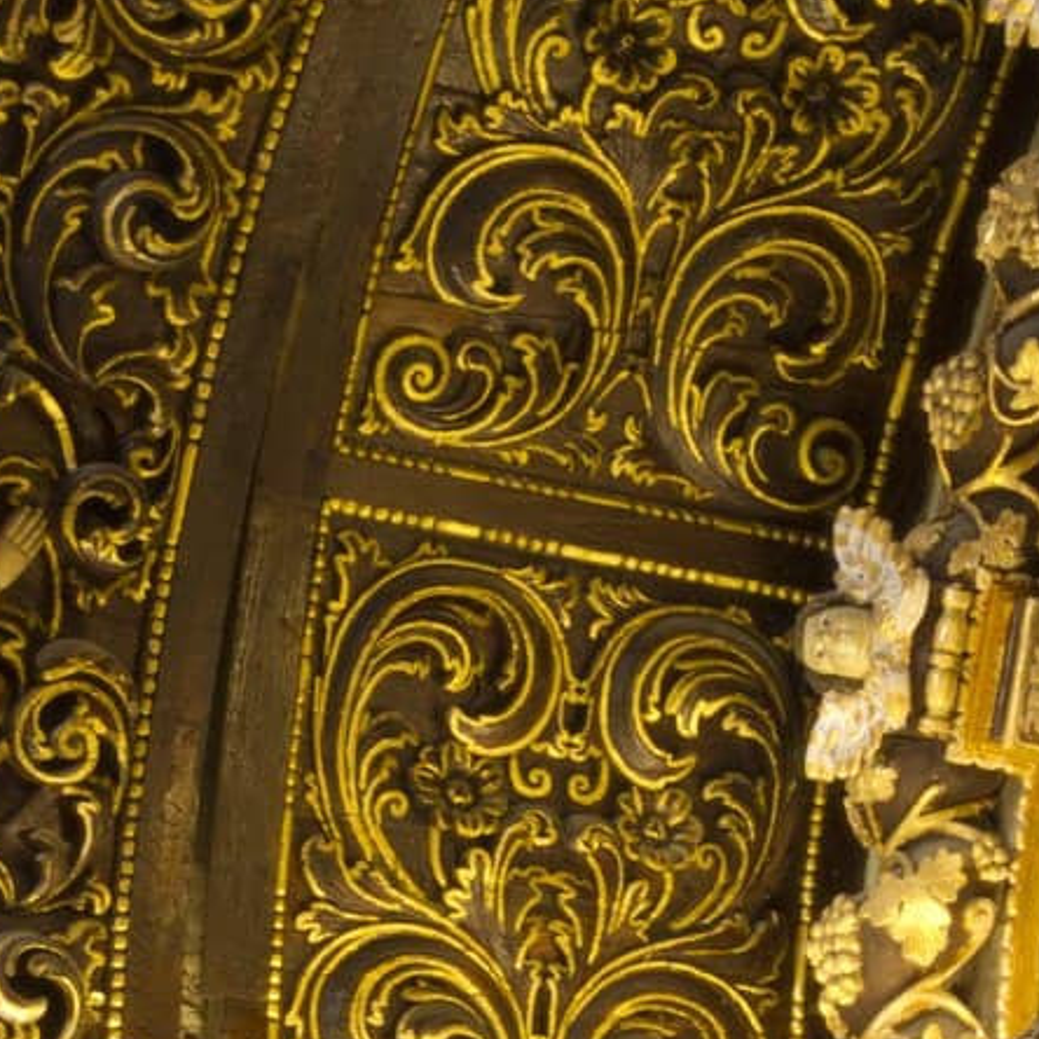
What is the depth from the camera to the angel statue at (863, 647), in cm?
683.2
